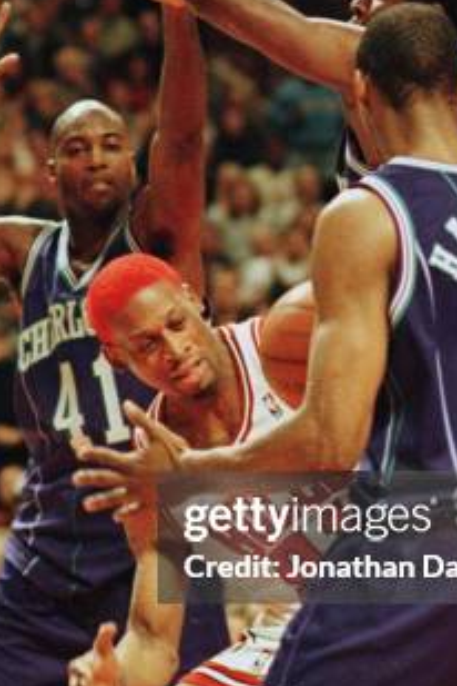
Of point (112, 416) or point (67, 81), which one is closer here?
point (112, 416)

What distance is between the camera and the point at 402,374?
448cm

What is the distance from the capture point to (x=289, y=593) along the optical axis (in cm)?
551

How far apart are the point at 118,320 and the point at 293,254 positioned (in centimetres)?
974

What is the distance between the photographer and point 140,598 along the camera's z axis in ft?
17.5

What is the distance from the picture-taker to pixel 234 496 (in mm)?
5107

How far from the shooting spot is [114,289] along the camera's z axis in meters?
5.26

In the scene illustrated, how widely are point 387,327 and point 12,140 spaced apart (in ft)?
36.1

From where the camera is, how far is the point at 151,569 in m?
5.30

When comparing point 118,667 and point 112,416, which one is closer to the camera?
point 118,667

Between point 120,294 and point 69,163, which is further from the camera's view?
point 69,163

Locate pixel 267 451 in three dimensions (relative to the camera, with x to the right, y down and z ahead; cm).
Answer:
(7, 20, 450)

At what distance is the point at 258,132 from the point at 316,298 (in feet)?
41.2

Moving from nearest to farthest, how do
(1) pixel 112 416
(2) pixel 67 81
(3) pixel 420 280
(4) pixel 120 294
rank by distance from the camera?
(3) pixel 420 280, (4) pixel 120 294, (1) pixel 112 416, (2) pixel 67 81

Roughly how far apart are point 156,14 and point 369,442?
14.1 meters

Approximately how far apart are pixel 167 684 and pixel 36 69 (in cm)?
1163

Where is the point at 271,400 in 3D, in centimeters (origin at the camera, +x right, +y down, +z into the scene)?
(10, 13, 542)

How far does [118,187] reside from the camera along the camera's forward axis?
655 cm

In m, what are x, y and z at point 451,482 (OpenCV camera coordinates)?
(0.41, 0.26, 4.48)

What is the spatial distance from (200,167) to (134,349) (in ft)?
3.65

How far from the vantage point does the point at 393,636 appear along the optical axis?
4.41m

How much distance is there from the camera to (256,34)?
5.41 metres

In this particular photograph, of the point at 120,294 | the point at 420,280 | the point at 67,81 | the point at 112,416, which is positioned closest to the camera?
the point at 420,280
